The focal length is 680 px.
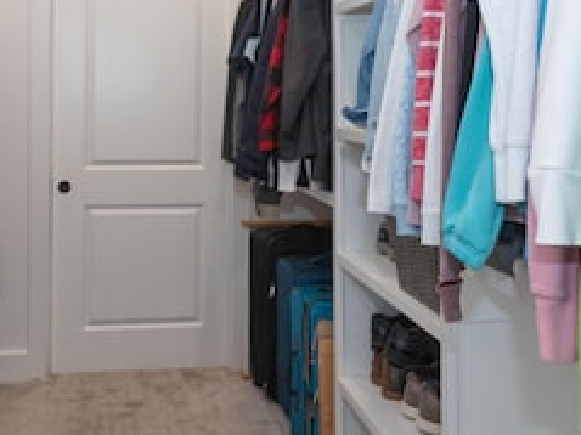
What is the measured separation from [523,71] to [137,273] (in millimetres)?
2554

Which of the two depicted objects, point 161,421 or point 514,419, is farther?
point 161,421

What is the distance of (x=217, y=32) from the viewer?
3089 millimetres

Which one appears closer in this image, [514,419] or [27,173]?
[514,419]

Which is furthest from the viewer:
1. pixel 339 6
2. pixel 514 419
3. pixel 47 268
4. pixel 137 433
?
pixel 47 268

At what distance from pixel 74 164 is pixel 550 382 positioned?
220 centimetres

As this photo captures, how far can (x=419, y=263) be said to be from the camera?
1673 mm

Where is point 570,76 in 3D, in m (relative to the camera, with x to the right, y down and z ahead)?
(0.30, -0.16, 0.78)

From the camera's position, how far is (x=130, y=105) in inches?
120

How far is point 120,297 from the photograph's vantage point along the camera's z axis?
3.17 m

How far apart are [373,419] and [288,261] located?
2.87 feet

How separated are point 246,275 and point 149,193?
23.8 inches

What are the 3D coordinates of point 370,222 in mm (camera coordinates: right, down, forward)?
(226, -1, 2130)

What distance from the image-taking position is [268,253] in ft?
9.50

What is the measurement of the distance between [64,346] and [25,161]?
33.8 inches

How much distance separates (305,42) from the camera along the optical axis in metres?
2.15

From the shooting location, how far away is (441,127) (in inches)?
41.9

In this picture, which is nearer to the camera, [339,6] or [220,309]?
[339,6]

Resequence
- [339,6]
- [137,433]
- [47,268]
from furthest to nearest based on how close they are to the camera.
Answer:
[47,268] → [137,433] → [339,6]

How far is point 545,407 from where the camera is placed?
60.7 inches

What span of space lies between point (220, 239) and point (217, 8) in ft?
3.59

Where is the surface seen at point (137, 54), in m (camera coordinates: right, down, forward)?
(-0.73, -0.77, 3.03)

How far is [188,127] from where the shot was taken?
3.14 m
